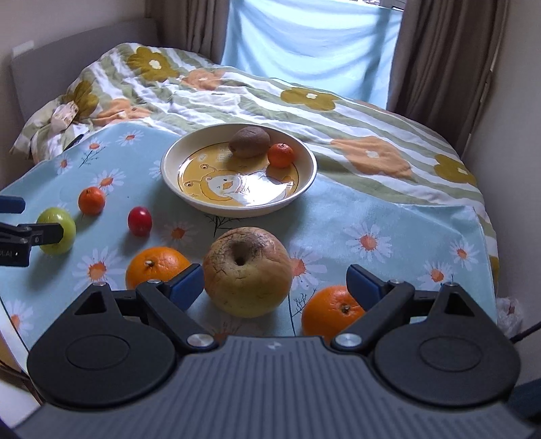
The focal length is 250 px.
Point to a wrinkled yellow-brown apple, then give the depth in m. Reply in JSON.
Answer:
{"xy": [248, 272], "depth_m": 0.171}

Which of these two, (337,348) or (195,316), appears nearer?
(337,348)

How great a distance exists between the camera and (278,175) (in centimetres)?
33.9

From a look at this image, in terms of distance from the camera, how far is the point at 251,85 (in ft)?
3.587

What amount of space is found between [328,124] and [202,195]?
29.72 inches

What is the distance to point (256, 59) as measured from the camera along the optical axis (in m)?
1.481

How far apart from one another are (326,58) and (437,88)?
27.24 inches

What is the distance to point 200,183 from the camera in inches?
12.32

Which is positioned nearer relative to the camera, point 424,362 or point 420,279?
point 424,362

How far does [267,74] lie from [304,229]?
153.1cm

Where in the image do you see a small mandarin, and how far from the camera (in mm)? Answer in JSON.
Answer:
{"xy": [281, 154], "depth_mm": 339}

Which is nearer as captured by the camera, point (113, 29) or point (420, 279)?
point (420, 279)

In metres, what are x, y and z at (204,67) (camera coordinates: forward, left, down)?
(1.309, 0.414, -0.843)

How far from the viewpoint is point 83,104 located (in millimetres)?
813

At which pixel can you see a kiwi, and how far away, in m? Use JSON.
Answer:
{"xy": [249, 142], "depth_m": 0.342}

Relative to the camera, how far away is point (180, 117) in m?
0.882

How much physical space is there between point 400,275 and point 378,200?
0.406ft

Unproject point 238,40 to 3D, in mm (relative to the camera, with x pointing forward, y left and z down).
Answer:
(1431, 236, -1137)

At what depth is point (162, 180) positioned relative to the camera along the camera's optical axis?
0.321m

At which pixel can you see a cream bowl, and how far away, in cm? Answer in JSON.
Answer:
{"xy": [176, 159], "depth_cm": 32.4}

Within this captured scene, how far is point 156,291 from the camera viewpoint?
0.267 feet
